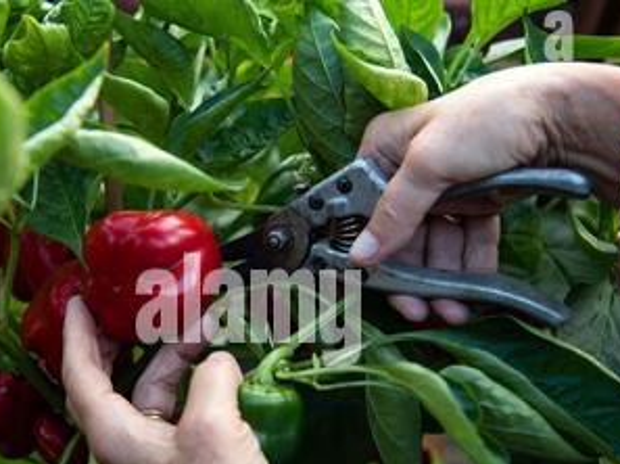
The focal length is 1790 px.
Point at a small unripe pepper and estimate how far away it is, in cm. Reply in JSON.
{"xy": [272, 412], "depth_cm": 92.8}
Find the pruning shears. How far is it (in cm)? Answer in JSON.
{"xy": [351, 210], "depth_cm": 99.7}
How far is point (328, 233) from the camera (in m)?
1.010
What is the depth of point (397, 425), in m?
0.951
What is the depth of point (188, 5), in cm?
96.7
